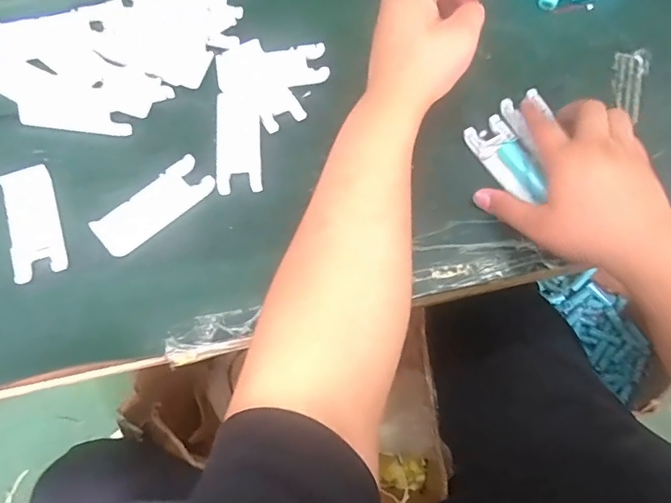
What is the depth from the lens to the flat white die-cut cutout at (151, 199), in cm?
44.8
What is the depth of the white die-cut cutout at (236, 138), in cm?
46.9
